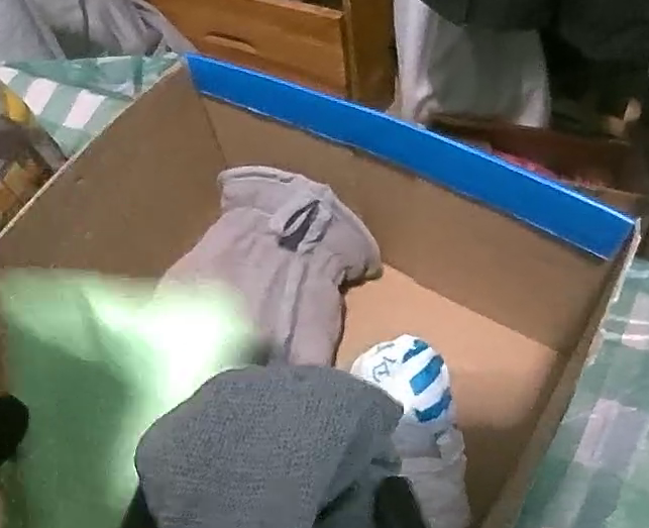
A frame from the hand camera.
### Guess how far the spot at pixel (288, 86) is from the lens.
About 0.271 meters

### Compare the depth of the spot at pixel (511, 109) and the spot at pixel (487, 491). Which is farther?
The spot at pixel (511, 109)

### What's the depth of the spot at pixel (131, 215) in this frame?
About 0.308 meters

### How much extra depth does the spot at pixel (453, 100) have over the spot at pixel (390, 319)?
About 0.413 meters

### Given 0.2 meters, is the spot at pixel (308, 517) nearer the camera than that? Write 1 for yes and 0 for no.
1

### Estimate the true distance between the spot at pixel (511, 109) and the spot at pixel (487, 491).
About 0.611 meters

